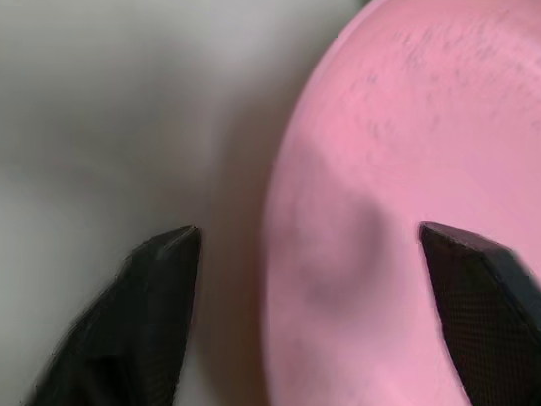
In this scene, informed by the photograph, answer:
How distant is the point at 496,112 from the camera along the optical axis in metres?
0.158

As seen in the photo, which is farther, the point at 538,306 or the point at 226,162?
the point at 226,162

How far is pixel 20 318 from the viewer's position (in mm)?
81

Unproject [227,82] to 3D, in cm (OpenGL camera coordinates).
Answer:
(-1.4, 3.8, -12.5)

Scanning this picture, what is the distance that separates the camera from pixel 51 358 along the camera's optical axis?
0.081 m

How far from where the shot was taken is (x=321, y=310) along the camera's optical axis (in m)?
0.105

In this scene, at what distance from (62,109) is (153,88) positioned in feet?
0.082

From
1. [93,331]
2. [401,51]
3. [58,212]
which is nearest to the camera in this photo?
[93,331]

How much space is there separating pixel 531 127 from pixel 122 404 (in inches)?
7.12

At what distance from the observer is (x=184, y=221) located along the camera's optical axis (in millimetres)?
102

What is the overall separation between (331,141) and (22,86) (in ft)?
0.274

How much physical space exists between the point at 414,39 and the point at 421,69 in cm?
1.1

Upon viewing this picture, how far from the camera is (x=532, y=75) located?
164 mm

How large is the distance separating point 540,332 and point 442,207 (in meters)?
0.083

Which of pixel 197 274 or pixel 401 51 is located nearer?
pixel 197 274

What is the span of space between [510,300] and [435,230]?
3.1cm

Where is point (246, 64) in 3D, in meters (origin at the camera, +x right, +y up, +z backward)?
(-0.008, 0.046, -0.130)

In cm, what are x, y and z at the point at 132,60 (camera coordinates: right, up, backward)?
(-3.9, 4.1, -11.2)

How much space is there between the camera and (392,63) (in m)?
0.132

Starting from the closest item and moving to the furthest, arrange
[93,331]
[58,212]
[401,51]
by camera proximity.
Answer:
1. [93,331]
2. [58,212]
3. [401,51]

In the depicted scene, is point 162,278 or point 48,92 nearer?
point 162,278

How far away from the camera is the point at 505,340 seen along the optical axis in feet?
0.218

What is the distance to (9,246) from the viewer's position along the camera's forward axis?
8.6 cm
